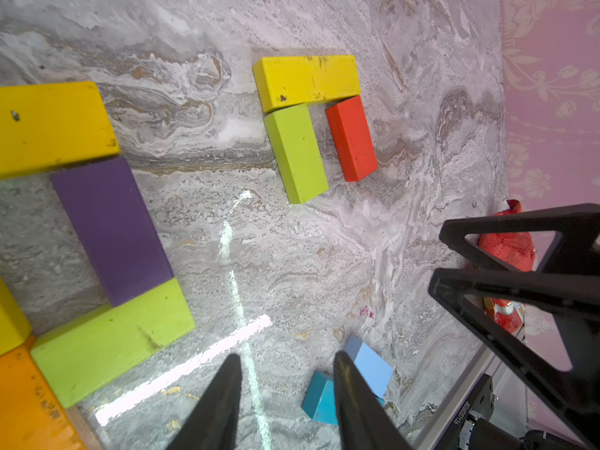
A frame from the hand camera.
Question: Next: point (368, 351) or point (25, 80), which is closer to the camera?
Answer: Point (25, 80)

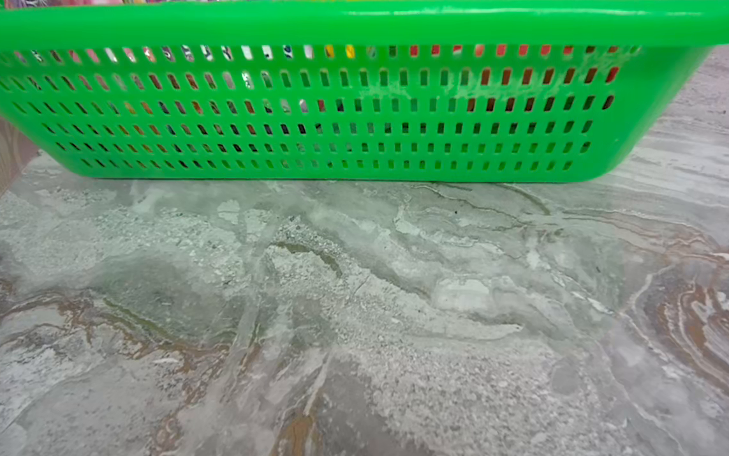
Question: Next: point (354, 184) or point (94, 342), which is closer to the camera?
Answer: Point (94, 342)

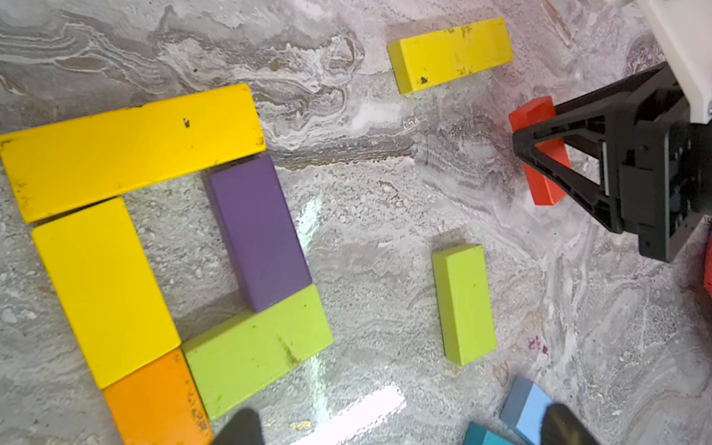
Question: Next: point (42, 227) or point (481, 360), which is closer to the camera?
Answer: Point (42, 227)

